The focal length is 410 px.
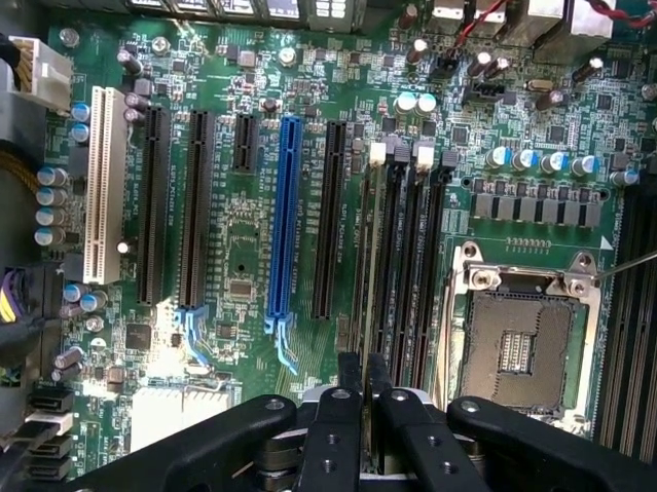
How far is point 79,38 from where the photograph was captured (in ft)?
0.598

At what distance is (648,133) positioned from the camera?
18.9cm

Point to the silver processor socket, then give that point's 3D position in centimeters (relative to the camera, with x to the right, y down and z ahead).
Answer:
[519,340], at (9.2, 4.6, 19.3)

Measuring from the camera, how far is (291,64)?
0.607ft

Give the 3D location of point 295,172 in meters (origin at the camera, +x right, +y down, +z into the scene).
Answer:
(-0.015, -0.033, 0.180)

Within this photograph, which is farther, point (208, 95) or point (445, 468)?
point (208, 95)

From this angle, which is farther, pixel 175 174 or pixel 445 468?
pixel 175 174

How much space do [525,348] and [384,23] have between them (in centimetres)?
16.7

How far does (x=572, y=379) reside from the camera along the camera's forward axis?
0.196 m

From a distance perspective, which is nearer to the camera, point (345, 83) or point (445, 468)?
point (445, 468)

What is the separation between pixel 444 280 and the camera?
0.192 metres

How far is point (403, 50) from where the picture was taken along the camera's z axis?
18.6 centimetres

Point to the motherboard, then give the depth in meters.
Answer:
[248, 236], 0.189 meters

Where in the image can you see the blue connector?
[286,216]

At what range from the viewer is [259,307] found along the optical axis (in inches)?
7.53

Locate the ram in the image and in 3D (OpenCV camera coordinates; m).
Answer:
(370, 258), at (0.019, 0.006, 0.187)

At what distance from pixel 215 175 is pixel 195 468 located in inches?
5.34

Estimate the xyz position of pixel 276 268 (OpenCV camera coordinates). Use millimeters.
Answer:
(-23, 10, 181)

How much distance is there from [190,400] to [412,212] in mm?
135

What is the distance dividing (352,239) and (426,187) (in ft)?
0.137

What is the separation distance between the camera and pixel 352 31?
0.184m
